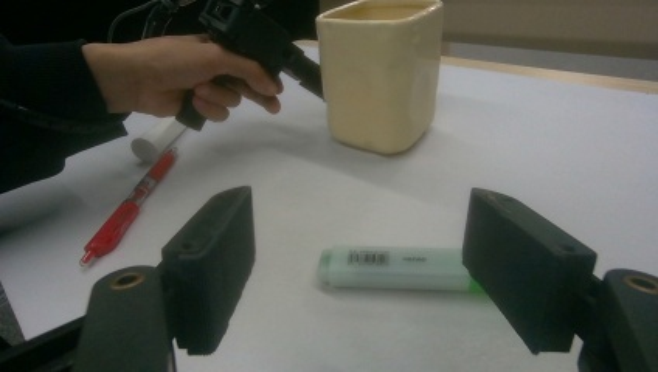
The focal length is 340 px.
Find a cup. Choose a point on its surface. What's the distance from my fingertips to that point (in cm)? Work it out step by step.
Where the fingertips would meet: at (355, 205), depth ≈ 11.2 cm
Cup: at (377, 34), depth ≈ 23.3 cm
Ahead = object depth - fingertip depth = 23.3 - 11.2 = 12.1 cm
Right of the fingertips ≈ 2.5 cm
Down from the fingertips ≈ -11.1 cm
Straight-line distance = sqrt(ahead^2 + right^2 + down^2) = sqrt(12.1^2 + 2.5^2 + (-11.1)^2) = 16.6 cm
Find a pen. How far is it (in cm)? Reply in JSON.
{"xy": [106, 239], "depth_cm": 23.7}
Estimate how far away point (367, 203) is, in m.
0.252
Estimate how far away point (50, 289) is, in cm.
21.7
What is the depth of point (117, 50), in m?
0.253
